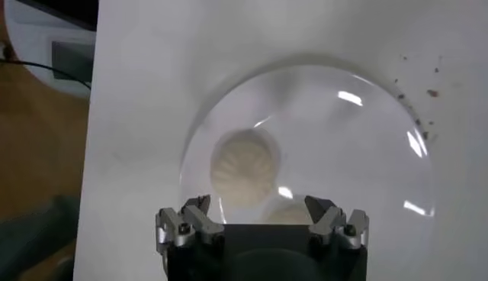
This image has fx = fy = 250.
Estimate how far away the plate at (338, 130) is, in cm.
32.0
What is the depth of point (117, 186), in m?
0.335
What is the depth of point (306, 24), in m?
0.322
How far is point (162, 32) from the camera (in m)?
0.325
